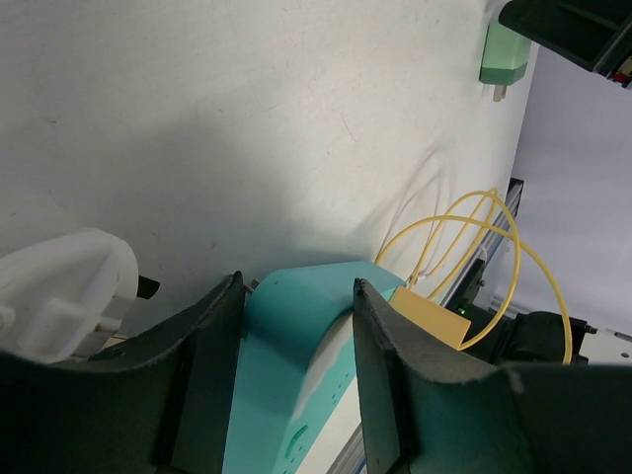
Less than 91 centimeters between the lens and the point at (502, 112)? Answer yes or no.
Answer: yes
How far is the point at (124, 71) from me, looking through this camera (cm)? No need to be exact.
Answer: approximately 10 centimeters
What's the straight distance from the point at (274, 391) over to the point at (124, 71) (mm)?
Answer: approximately 114 millimeters
